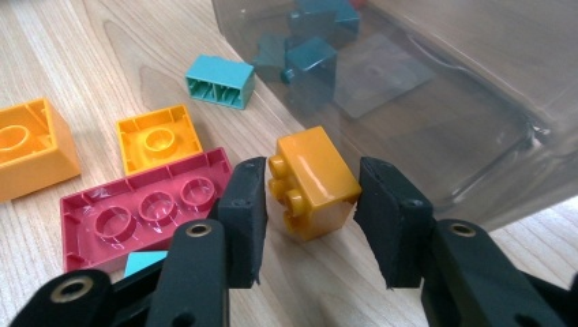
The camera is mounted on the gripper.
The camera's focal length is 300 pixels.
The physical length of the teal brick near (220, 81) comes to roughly 4 centimetres.
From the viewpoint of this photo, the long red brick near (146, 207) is 12 centimetres away.
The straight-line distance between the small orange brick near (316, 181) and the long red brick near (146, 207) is 7 centimetres.
